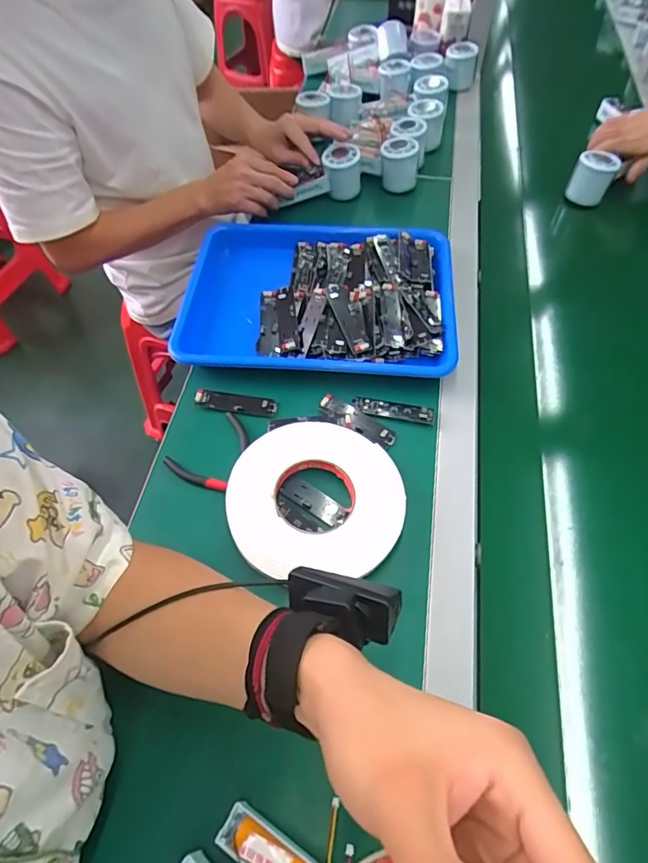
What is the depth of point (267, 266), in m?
0.601
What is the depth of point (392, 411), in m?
0.547
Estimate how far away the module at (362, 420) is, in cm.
53.9
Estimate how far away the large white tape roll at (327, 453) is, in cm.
48.0
